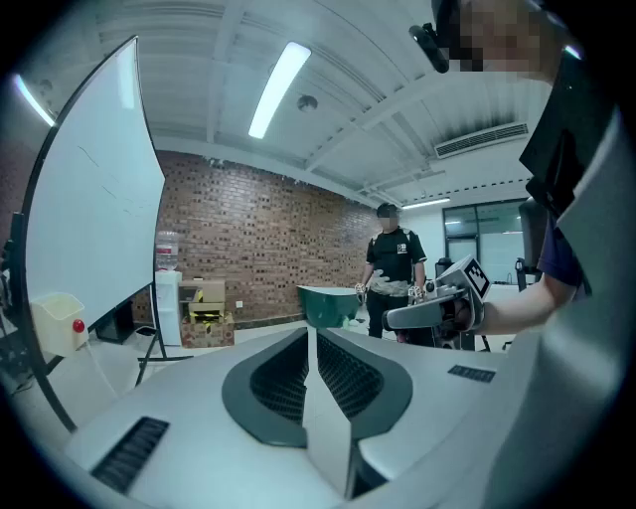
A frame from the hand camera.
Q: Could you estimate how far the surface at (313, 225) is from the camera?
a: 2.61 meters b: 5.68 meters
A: a
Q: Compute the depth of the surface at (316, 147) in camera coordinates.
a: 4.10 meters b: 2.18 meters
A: b
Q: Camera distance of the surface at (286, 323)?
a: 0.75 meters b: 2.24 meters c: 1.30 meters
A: b
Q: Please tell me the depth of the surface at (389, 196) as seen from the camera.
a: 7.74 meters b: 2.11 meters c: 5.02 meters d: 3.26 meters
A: d
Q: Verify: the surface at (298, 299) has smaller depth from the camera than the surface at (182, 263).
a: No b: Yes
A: a
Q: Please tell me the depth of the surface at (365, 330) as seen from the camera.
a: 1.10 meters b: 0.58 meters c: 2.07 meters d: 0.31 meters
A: c
